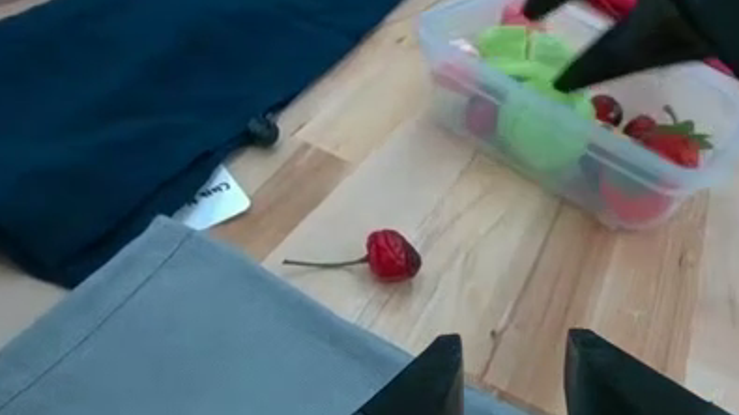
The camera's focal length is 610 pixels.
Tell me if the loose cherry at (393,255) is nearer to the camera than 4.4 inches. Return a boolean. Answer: False
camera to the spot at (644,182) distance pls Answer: 10 inches.
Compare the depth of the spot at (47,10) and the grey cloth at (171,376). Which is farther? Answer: The spot at (47,10).
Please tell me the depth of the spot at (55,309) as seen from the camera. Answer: 8 inches.
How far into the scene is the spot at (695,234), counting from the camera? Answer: 12 inches.
